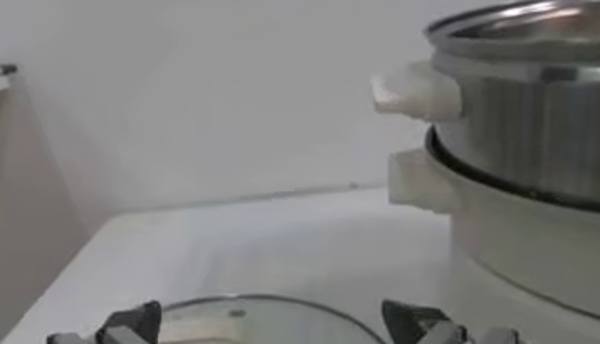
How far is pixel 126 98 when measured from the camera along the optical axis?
2.264 ft

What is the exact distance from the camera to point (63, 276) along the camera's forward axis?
0.576 metres

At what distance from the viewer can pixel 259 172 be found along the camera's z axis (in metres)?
0.718

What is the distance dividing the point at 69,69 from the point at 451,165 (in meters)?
0.535

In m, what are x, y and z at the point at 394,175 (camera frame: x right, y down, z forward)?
(0.061, 0.002, 0.373)

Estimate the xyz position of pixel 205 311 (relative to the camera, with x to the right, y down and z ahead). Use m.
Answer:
(-0.082, 0.121, 0.470)

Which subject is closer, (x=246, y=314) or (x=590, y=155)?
(x=590, y=155)

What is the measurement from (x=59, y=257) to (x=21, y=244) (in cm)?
5.9

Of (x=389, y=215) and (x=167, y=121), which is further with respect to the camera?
(x=167, y=121)

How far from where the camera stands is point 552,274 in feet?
0.924

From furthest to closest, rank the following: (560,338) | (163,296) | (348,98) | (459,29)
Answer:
1. (348,98)
2. (163,296)
3. (459,29)
4. (560,338)

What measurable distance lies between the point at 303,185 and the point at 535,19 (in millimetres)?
359

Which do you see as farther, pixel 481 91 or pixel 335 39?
pixel 335 39

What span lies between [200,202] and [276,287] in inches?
10.28

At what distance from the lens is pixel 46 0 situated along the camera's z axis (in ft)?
2.147

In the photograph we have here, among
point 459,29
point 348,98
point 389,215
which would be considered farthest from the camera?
point 348,98

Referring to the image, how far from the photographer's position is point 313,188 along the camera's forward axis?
2.372ft

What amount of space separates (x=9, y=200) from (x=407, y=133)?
54.6cm

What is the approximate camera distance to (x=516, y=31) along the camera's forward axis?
0.433 metres

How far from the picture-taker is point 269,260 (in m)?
0.557

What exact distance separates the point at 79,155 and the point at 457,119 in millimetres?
554

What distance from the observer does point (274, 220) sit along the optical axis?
648 mm

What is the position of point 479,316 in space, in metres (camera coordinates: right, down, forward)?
(0.105, 0.085, 0.336)
